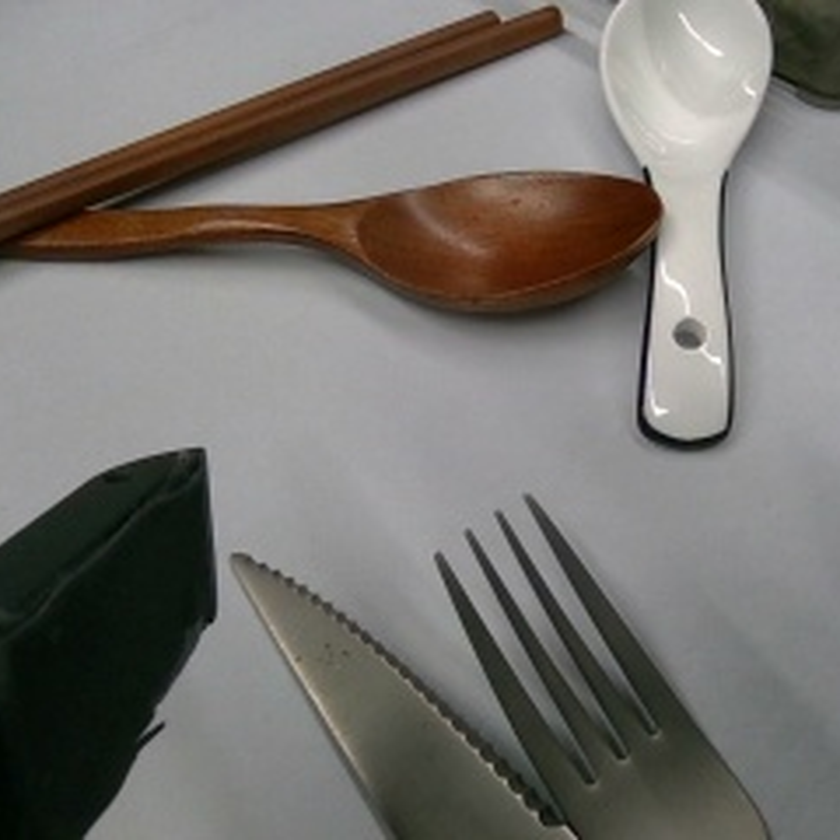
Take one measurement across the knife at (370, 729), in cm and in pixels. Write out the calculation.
Real size ≈ 1.5 cm
Endpoints: (345, 755), (419, 681)
Size in the image = √((419 − 345)² + (755 − 681)²) = 105 px
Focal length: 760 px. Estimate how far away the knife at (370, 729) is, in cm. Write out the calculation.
Distance = focal length × real size / size in the image = 760 × 1.5 / 105 = 10.9 cm
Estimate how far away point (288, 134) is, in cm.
20.3
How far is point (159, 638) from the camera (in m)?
0.07
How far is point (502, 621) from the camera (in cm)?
12.5
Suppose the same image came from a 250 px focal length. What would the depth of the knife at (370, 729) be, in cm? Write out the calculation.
Distance = focal length × real size / size in the image = 250 × 1.5 / 105 = 3.6 cm
